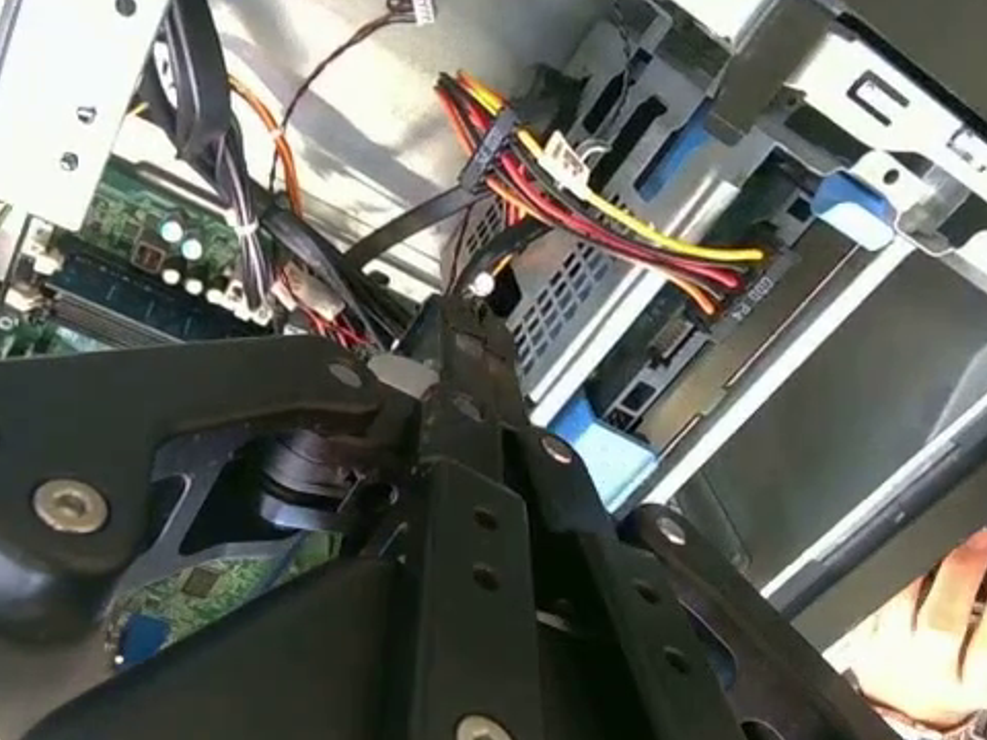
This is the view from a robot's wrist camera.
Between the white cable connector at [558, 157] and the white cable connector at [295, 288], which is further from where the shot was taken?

white cable connector at [295, 288]

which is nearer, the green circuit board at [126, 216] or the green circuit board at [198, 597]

green circuit board at [126, 216]

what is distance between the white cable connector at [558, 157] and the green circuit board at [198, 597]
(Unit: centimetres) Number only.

32

